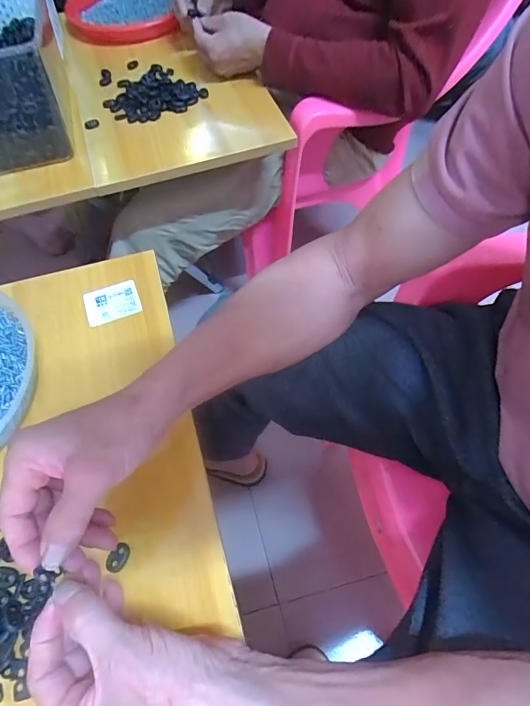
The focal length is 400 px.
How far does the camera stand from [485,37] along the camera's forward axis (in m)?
0.638

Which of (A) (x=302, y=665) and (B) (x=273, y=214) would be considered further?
(B) (x=273, y=214)

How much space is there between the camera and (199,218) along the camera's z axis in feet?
2.348

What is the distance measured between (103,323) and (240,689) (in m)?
0.353

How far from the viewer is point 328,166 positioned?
74.8cm

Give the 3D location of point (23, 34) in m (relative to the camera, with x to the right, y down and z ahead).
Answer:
(-0.339, -0.446, 0.564)

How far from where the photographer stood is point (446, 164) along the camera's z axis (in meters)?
0.286

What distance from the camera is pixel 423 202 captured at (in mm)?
298

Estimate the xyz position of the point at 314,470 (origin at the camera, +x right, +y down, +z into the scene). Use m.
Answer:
(0.104, 0.253, 0.837)

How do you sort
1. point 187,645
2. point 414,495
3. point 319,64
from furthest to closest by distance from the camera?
1. point 319,64
2. point 414,495
3. point 187,645

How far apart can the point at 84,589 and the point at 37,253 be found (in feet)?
3.872

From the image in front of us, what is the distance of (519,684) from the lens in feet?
0.757

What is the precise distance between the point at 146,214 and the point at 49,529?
0.561 meters

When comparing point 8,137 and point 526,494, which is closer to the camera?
point 526,494

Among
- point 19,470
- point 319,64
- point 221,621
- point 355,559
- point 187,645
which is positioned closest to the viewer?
point 187,645

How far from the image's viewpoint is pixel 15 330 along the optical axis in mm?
397

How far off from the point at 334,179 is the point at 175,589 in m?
0.736

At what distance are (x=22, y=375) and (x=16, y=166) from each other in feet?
1.197

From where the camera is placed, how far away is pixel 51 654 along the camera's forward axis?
21.7cm

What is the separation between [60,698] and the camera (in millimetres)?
203

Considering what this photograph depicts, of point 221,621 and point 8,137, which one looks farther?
point 8,137

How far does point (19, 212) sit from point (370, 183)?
2.227ft

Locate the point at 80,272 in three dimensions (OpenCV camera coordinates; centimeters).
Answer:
(-22.5, -9.7, 47.6)
